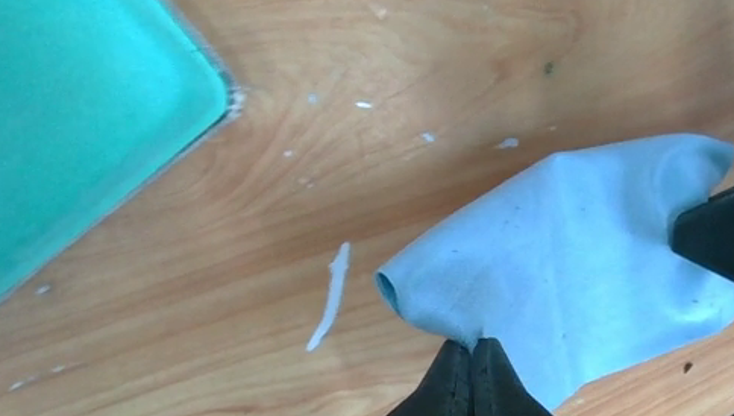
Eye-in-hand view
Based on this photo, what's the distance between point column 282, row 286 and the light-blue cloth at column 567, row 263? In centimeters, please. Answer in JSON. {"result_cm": 8.1}
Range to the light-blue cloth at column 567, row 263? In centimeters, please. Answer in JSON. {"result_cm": 17.7}
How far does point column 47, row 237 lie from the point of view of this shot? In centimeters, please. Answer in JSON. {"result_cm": 17.7}
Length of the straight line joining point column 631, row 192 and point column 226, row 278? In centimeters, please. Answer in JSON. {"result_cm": 11.9}
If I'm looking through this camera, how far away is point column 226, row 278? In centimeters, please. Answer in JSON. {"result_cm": 18.8}
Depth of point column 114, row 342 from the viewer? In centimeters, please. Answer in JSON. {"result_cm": 18.5}
